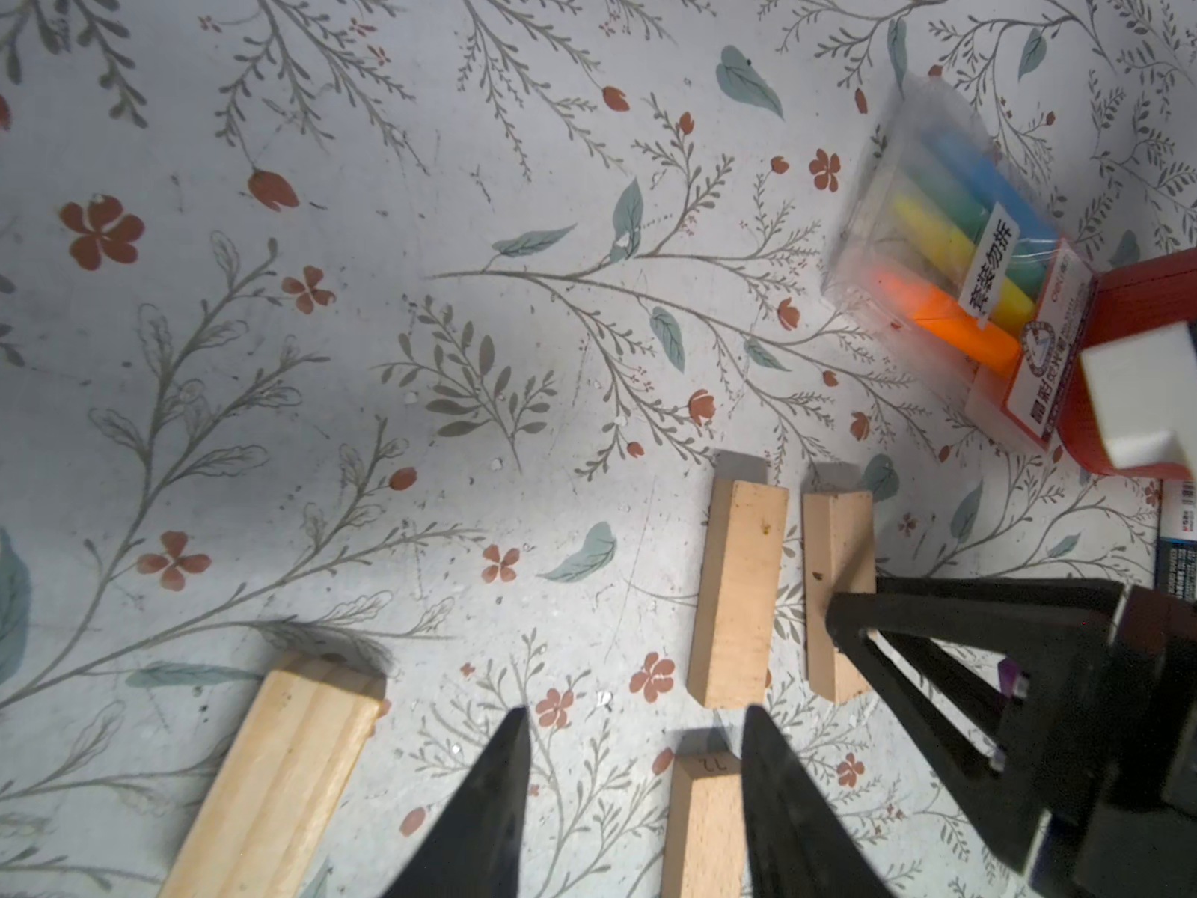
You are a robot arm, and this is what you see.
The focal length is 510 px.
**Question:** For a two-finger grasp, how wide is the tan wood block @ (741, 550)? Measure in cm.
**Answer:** It measures about 3 cm.

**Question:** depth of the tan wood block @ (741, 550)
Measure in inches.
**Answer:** The depth is 7 in.

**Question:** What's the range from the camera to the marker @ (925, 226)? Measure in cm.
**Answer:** About 21 cm.

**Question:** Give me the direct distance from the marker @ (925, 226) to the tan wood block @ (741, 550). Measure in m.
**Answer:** Close to 0.15 m.

